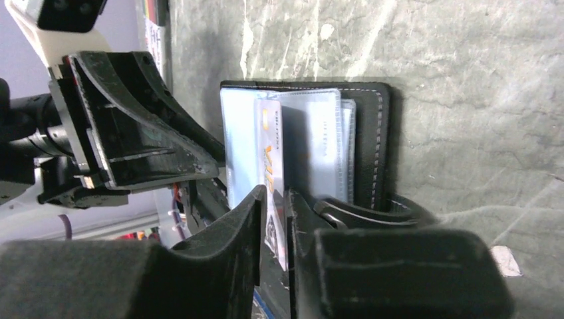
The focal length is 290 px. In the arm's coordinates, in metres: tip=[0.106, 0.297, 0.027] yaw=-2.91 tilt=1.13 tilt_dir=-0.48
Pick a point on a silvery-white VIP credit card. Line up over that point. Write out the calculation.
Silvery-white VIP credit card: pixel (267, 107)
Where the gripper would land: (276, 194)
Error right in the picture ≈ -0.009 m
Error up in the picture ≈ 0.043 m
Picture right, in the arm's axes = (cos(yaw), sin(yaw)) = (cos(-2.91), sin(-2.91)) = (-0.973, -0.230)
Picture up, in the arm's axes = (-sin(yaw), cos(yaw)) = (0.230, -0.973)
Move = error right · picture right + error up · picture up = -0.009 · (-0.973, -0.230) + 0.043 · (0.230, -0.973) = (0.019, -0.040) m
Target = tip + move = (0.106, 0.297) + (0.019, -0.040) = (0.125, 0.257) m
Distance to move = √(0.019² + (-0.040)²) = 0.044 m
Lined up to begin with (within 0.02 m)? 0.044 ≥ 0.02, so no
